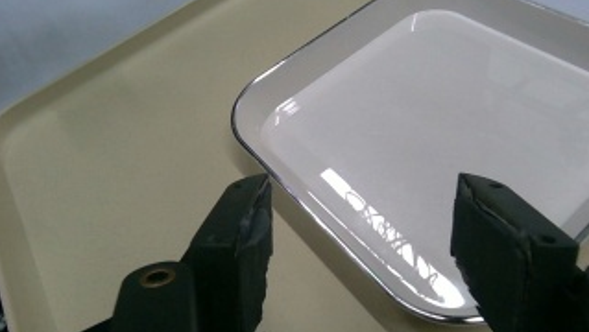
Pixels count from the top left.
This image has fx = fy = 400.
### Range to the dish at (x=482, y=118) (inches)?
approximately 7.0 inches

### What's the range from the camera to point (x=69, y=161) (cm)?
approximately 23.4 centimetres

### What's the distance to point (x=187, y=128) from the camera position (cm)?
approximately 22.7 centimetres

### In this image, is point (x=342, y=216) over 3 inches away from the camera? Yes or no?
yes

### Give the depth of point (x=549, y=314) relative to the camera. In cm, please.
approximately 6.5 centimetres

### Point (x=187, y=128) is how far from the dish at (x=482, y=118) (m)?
approximately 0.153 metres

